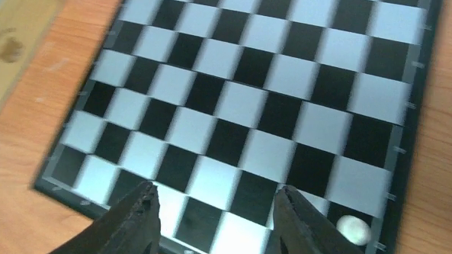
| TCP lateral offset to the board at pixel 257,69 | 3 centimetres to the right |
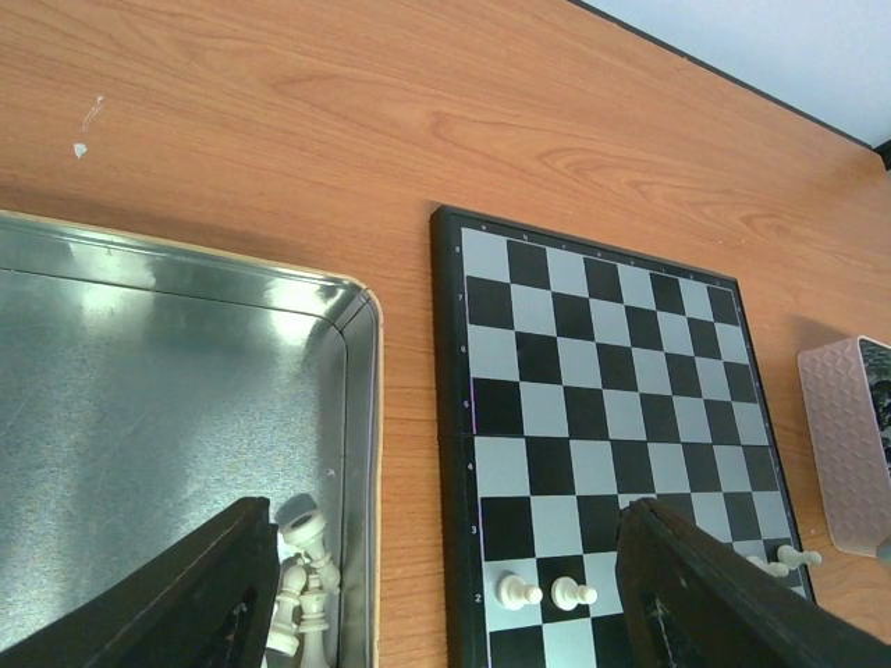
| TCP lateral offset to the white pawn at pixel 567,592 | 6 centimetres to the right |
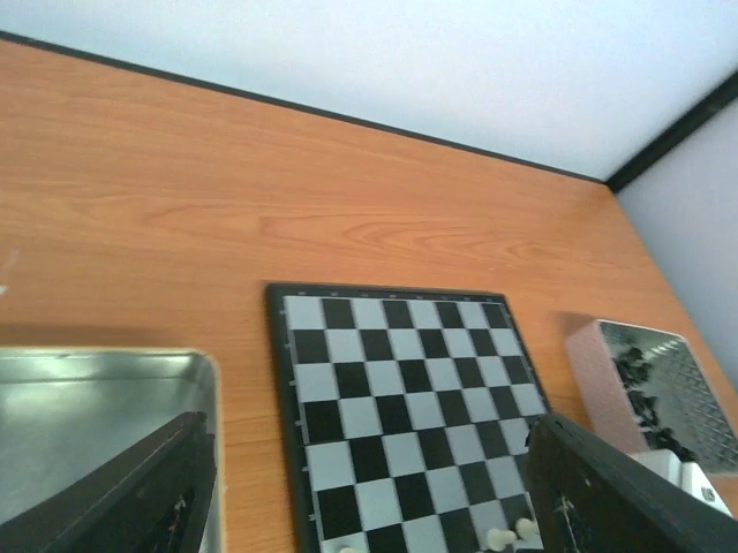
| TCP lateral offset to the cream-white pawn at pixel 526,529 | 13 centimetres to the right |
